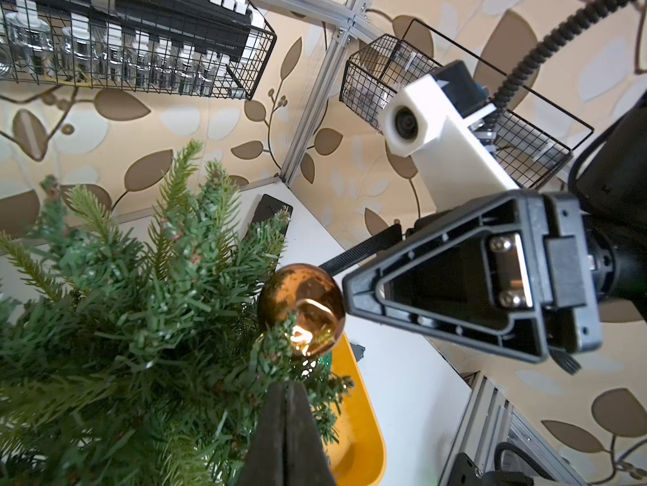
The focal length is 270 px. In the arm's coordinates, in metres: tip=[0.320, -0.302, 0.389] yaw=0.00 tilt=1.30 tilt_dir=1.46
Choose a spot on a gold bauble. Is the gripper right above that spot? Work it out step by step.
Gold bauble: pixel (300, 308)
Going straight down, the gripper lands at: (230, 451)
Offset right in the picture: about 0.005 m
Offset up in the picture: about 0.033 m
Picture right, in the arm's axes = (cos(yaw), sin(yaw)) = (cos(0.00), sin(0.00)) = (1.000, 0.000)
Picture up, in the arm's axes = (-sin(yaw), cos(yaw)) = (0.000, 1.000)
Move = offset right * picture right + offset up * picture up = 0.005 * (1.000, 0.000) + 0.033 * (0.000, 1.000) = (0.005, 0.033) m
Target = tip + move = (0.320, -0.302) + (0.005, 0.033) = (0.325, -0.269) m
Length of the move = sqrt(0.005^2 + 0.033^2) = 0.033 m
Lined up (within 0.02 m)? 0.033 >= 0.02, so no
